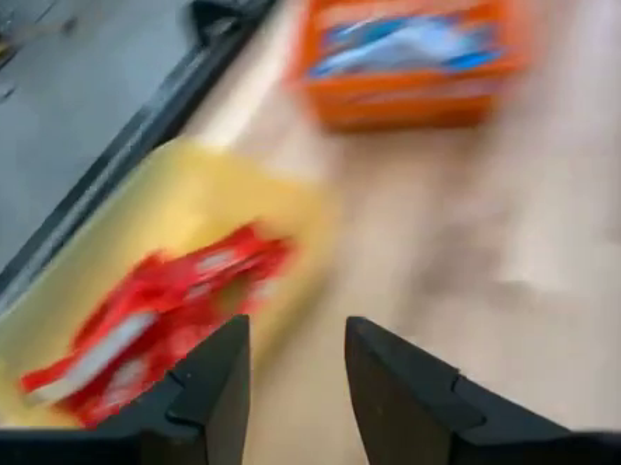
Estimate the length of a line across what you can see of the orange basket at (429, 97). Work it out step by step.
True size ≈ 14.7 cm
Opposite edges: (292, 65), (524, 65)
Apparent size = 524 - 292 = 232 px
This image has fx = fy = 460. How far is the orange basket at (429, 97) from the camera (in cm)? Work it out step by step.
Distance from the camera = focal length * true size / apparent size = 460 * 14.7 / 232 = 29.1 cm
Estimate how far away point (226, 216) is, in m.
0.33
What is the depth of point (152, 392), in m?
0.07
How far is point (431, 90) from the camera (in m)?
0.30
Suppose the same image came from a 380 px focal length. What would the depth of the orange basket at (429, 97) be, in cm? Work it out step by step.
Distance from the camera = focal length * true size / apparent size = 380 * 14.7 / 232 = 24.1 cm
